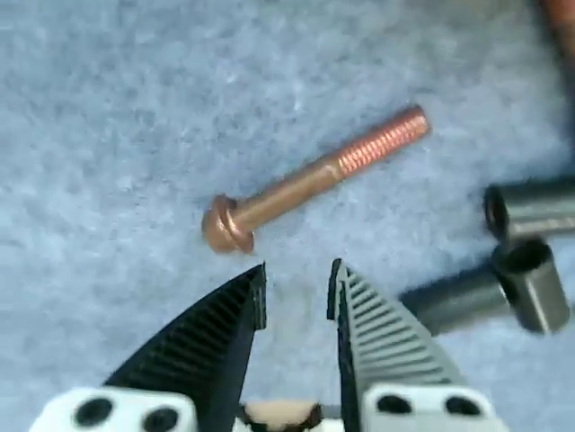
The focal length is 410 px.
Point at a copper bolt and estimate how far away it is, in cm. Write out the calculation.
Position in the image: (310, 180)
Edges: (203, 237), (425, 134)
Span in pixels = √((425 - 203)² + (237 - 134)²) = 245 px
True span ≈ 7.4 cm
Distance from the camera = focal length × true span / span in pixels = 410 × 7.4 / 245 = 12.4 cm
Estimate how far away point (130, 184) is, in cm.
12.7
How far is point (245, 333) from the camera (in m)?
0.109
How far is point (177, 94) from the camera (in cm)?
11.0
